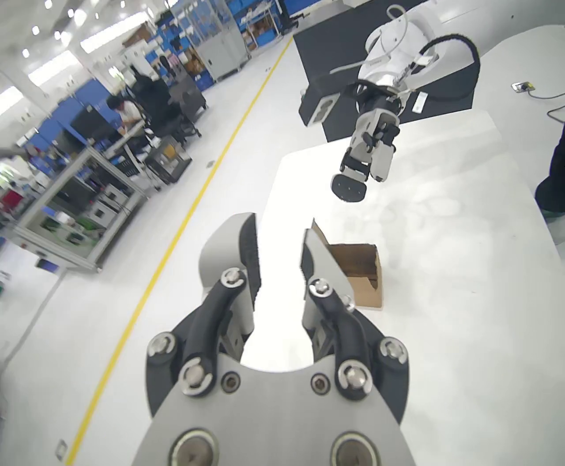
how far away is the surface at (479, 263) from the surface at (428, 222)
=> 113 mm
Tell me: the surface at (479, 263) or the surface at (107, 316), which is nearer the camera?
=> the surface at (479, 263)
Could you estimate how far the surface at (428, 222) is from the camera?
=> 414 mm
